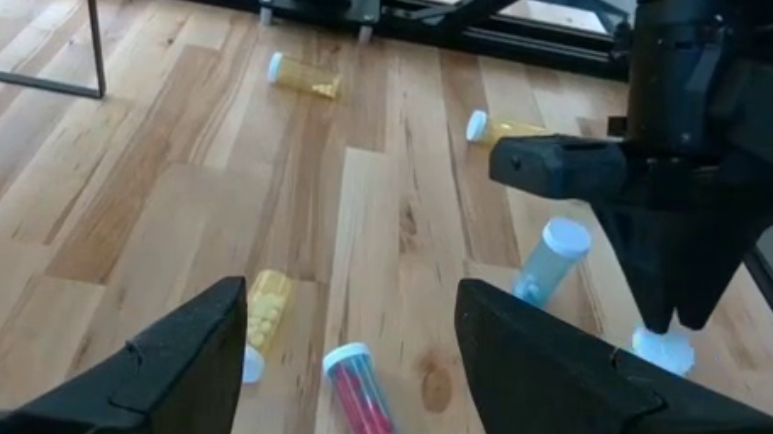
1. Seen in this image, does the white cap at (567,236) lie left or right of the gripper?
right
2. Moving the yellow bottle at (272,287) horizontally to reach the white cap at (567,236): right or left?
right
